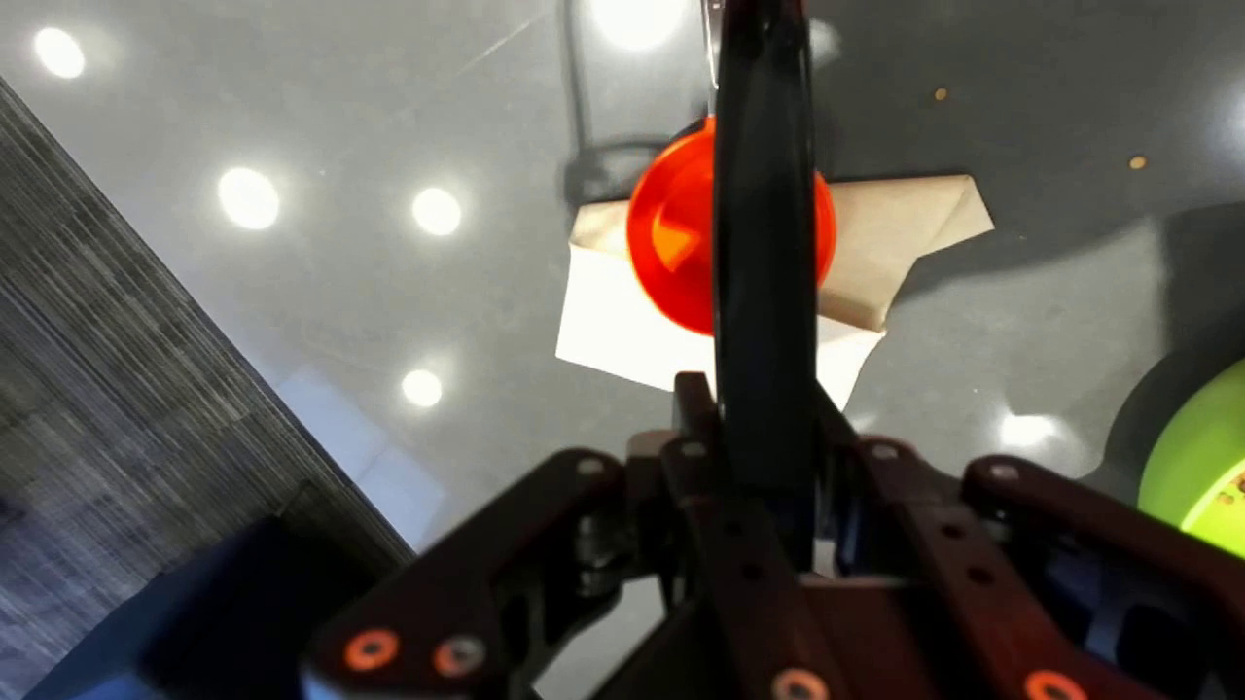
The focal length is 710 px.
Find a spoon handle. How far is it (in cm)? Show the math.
Position in the image: (766, 224)
Edges: (715, 286), (815, 284)
Apparent size = √((815 - 715)² + (286 - 284)²) = 100 px
Real size ≈ 1.9 cm
Depth = focal length · real size / apparent size = 710 · 1.9 / 100 = 13.5 cm
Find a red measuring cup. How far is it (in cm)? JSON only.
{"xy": [672, 244], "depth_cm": 32.8}
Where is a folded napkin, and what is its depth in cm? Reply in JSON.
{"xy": [623, 310], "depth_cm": 39.6}
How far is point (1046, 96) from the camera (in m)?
0.297
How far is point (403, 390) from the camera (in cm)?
46.6
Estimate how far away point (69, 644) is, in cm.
275.4
